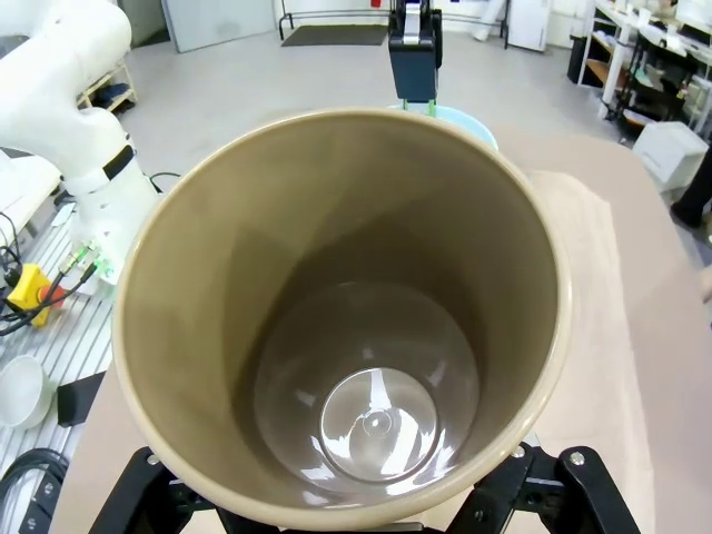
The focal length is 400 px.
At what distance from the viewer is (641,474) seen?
0.237m

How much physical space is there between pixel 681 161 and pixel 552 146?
5.821 feet

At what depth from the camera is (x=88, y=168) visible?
1.412 feet

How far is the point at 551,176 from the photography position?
420mm

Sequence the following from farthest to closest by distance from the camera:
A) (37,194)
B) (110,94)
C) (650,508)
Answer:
(110,94), (37,194), (650,508)

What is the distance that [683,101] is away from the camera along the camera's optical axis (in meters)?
1.699

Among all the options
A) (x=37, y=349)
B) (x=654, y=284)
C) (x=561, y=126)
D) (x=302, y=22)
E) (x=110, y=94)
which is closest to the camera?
(x=654, y=284)

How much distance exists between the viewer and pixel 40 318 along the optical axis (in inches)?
20.31

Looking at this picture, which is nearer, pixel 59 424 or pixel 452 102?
pixel 59 424

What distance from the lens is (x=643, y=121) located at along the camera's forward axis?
1.994 m

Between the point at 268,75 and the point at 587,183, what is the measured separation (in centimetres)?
283.9

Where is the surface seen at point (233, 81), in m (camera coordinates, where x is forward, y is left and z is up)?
(2.708, 0.961, 1.469)

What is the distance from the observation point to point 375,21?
3196mm

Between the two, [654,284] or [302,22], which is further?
[302,22]

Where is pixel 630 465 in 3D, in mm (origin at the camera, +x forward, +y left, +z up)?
(243, -213, -150)

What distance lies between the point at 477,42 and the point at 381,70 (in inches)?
43.06

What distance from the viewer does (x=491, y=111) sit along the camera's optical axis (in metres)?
2.233

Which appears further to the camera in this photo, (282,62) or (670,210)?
(282,62)

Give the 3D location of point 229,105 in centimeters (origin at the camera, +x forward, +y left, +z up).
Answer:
(246.4, 88.1, 115.4)

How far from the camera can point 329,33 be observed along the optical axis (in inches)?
124.49

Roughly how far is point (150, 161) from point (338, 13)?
90.05 inches

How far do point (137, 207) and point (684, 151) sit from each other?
7.478ft

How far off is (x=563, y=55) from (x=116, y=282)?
382.8 cm
